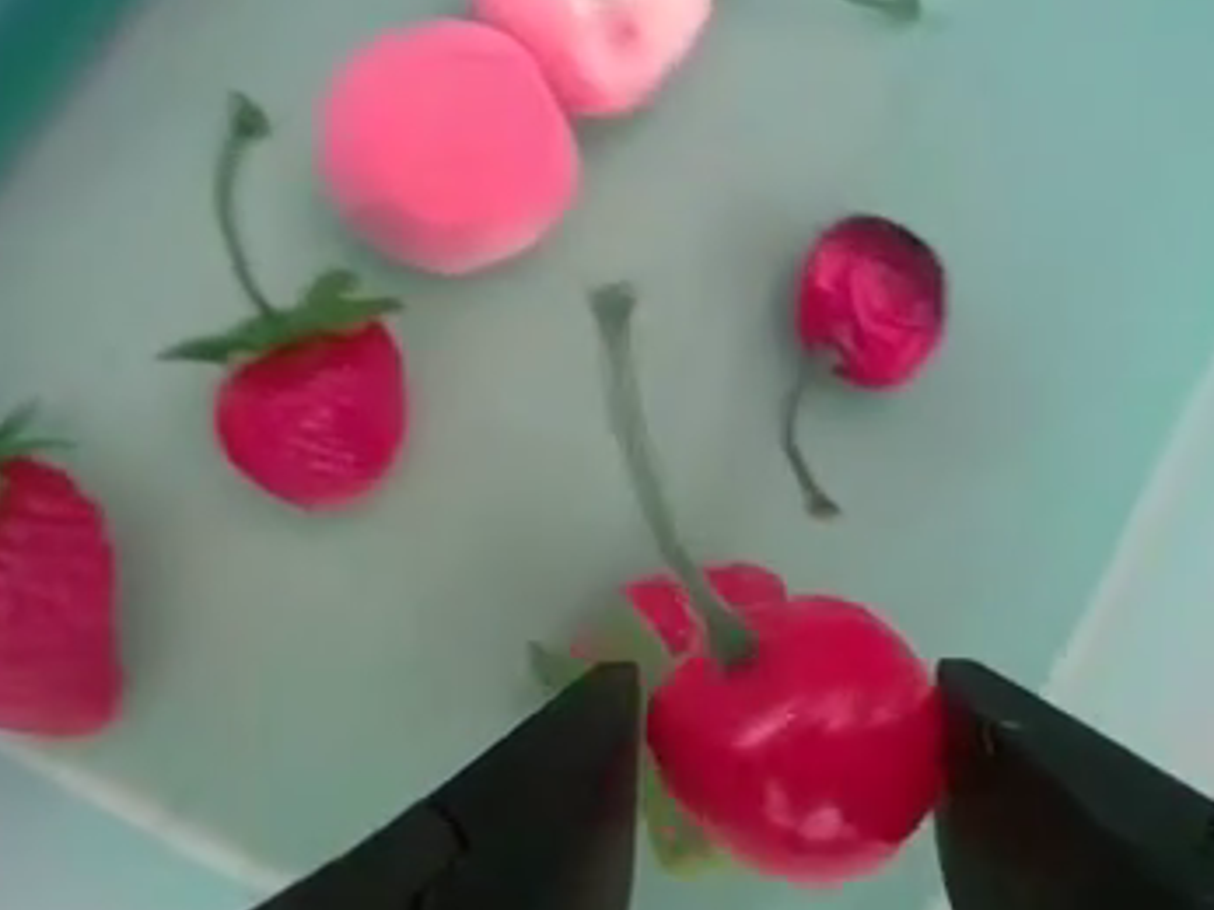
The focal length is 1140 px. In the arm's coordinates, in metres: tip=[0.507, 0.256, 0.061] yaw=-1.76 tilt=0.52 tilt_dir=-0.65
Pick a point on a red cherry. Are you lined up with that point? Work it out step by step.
Red cherry: pixel (799, 726)
Going straight down, the gripper lands at: (789, 715)
Error right in the image ≈ -0.003 m
Error up in the image ≈ 0.000 m
Image right, in the arm's axes = (cos(yaw), sin(yaw)) = (cos(-1.76), sin(-1.76)) = (-0.188, -0.982)
Image up, in the arm's axes = (-sin(yaw), cos(yaw)) = (0.982, -0.188)
Move = error right · image right + error up · image up = -0.003 · (-0.188, -0.982) + 0.000 · (0.982, -0.188) = (0.001, 0.003) m
New position = tip + move = (0.507, 0.256) + (0.001, 0.003) = (0.508, 0.259) m
Length of the move = √(0.001² + 0.003²) = 0.003 m
Lined up (within 0.02 m)? 0.003 < 0.02, so yes
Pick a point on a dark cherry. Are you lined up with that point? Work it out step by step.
Dark cherry: pixel (869, 299)
Going straight down, the gripper lands at: (789, 715)
Error right in the image ≈ 0.027 m
Error up in the image ≈ 0.056 m
Image right, in the arm's axes = (cos(yaw), sin(yaw)) = (cos(-1.76), sin(-1.76)) = (-0.188, -0.982)
Image up, in the arm's axes = (-sin(yaw), cos(yaw)) = (0.982, -0.188)
Move = error right · image right + error up · image up = 0.027 · (-0.188, -0.982) + 0.056 · (0.982, -0.188) = (0.050, -0.037) m
New position = tip + move = (0.507, 0.256) + (0.050, -0.037) = (0.557, 0.219) m
Length of the move = √(0.050² + (-0.037)²) = 0.062 m
Lined up (within 0.02 m)? 0.062 ≥ 0.02, so no
